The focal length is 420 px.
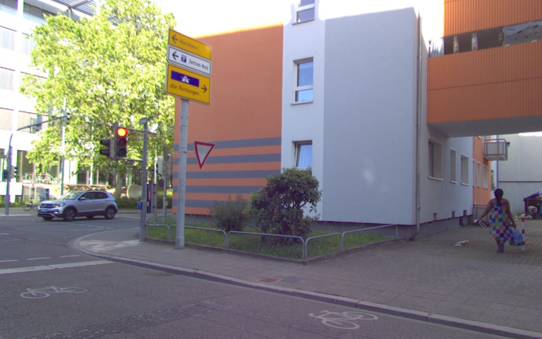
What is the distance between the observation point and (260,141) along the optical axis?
15427 millimetres

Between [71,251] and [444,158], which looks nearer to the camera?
[71,251]

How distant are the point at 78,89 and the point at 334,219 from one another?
22.3m

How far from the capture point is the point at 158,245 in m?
11.6

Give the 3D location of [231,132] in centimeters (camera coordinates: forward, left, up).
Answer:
(1618, 147, 136)

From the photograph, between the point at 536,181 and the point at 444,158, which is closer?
the point at 444,158

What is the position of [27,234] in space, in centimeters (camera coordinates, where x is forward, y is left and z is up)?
(1527, 865, -224)

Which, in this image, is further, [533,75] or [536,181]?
[536,181]

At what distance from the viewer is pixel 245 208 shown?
495 inches

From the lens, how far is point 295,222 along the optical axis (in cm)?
1006

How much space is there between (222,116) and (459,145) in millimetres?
10508

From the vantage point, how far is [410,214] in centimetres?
1224

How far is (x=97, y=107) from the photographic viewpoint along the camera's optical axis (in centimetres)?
3407

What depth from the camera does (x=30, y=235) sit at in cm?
1469

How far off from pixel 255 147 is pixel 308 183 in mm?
5664

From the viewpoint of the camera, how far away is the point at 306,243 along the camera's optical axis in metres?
10.1

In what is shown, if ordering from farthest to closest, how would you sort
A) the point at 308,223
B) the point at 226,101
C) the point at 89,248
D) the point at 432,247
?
the point at 226,101 → the point at 89,248 → the point at 432,247 → the point at 308,223

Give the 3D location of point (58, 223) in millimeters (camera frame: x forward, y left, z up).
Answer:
(20363, 10096, -2521)

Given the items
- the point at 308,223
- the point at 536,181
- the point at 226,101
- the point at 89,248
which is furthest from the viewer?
the point at 536,181

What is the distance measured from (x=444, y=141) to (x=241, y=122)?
7761mm

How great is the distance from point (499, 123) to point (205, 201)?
424 inches

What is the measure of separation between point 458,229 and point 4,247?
16.2 meters

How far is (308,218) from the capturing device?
1004cm
